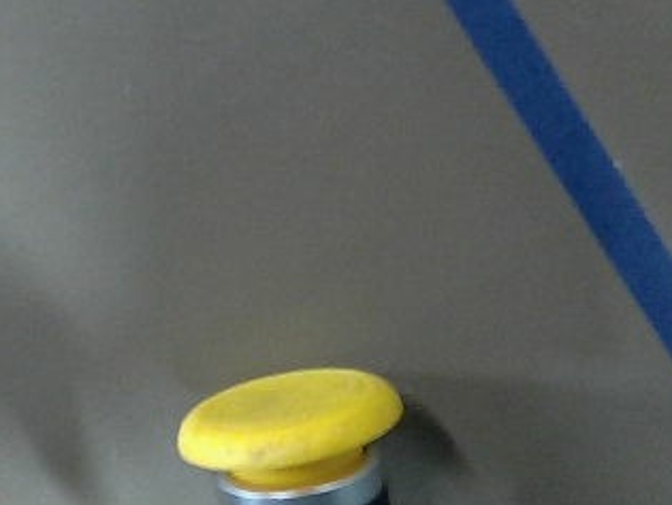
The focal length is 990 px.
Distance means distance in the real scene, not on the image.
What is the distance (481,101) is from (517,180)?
16mm

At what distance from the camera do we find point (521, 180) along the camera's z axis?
18.9cm

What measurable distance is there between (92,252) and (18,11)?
0.153 ft

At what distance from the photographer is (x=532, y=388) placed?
195 mm

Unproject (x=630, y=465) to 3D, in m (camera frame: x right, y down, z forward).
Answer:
(0.057, 0.042, 0.198)

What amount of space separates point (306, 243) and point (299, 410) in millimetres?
36

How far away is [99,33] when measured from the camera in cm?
18.1

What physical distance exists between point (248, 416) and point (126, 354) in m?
0.03

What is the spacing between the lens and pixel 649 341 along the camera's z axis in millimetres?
195

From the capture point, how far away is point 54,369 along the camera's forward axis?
188mm

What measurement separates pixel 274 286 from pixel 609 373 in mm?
67

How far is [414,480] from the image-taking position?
19.6 cm

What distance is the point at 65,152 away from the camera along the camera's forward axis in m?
0.18

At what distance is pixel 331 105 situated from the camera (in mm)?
185

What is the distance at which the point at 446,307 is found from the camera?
0.19 m

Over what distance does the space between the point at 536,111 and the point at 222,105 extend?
0.191 ft

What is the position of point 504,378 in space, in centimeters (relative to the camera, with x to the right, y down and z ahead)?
(3.3, 2.4, 19.4)

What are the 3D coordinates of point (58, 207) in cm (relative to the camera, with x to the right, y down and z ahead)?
(-5.3, -0.9, 18.4)
